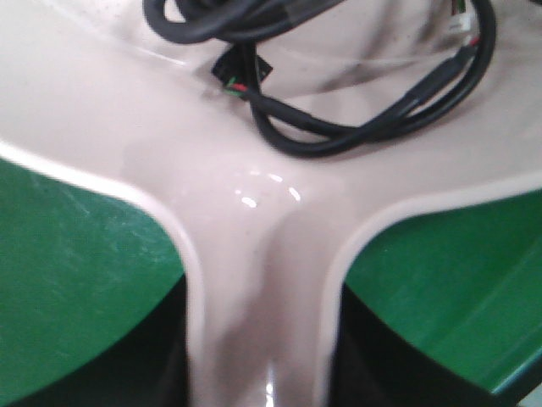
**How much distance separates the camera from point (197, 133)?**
0.129 m.

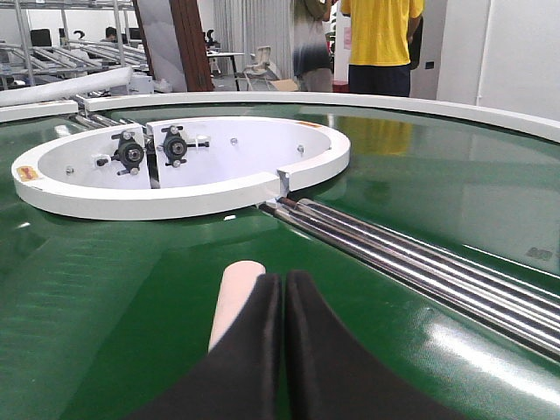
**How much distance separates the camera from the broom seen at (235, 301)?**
0.335 m.

